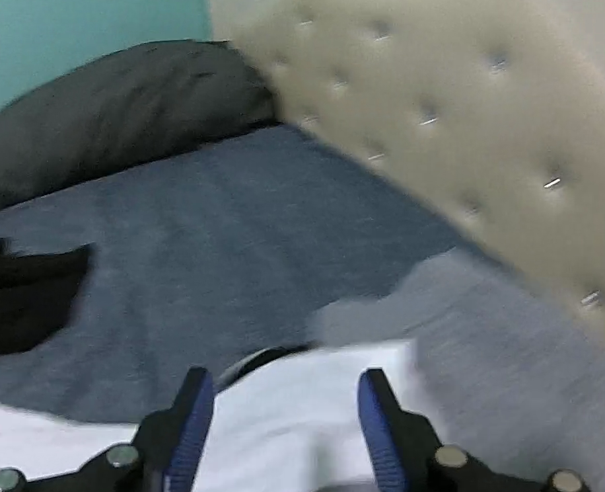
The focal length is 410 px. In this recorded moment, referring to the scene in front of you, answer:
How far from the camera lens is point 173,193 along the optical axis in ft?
2.07

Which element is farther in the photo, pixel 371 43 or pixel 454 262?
pixel 371 43

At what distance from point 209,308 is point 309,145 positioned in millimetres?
378

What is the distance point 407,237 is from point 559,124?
231 mm

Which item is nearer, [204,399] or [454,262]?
[204,399]

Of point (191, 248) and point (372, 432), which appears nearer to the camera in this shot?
point (372, 432)

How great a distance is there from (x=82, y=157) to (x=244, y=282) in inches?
17.91

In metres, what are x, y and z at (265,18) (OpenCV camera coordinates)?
(-0.070, -0.471, 0.745)

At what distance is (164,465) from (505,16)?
46.1cm

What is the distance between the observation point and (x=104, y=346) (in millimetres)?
408

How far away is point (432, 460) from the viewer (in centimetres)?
7.3

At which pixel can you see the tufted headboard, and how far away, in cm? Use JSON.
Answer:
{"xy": [517, 166], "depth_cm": 40.2}

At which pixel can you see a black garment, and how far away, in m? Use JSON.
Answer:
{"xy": [2, 299], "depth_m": 0.409}

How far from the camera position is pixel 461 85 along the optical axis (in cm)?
42.9

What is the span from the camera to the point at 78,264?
19.77 inches

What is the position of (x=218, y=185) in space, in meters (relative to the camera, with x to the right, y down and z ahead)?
(-0.131, -0.097, 0.631)

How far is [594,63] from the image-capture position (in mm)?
277

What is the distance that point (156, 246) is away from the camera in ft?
1.74

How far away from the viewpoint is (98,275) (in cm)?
49.8
